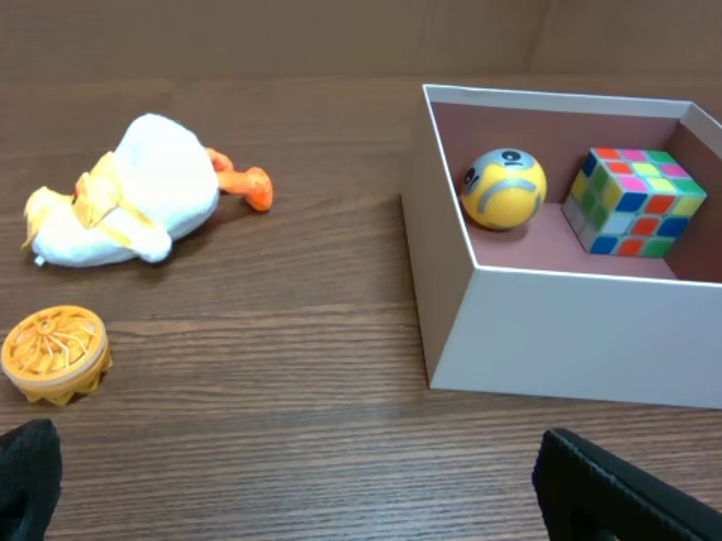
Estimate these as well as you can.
If the arm swaps the places of the duck @ (140,202) and the colourful puzzle cube @ (635,200), which way does the colourful puzzle cube @ (635,200) travel in the image, right or left?
=> Left.
Suppose a bug flipped the camera feed horizontally. Would the duck @ (140,202) then show up to the right or left of the round toy @ (504,181)?
=> Right.
Which direction would be a mistaken instruction for sliding from the round toy @ (504,181) over to the colourful puzzle cube @ (635,200) in this image, left or right?
=> Left.
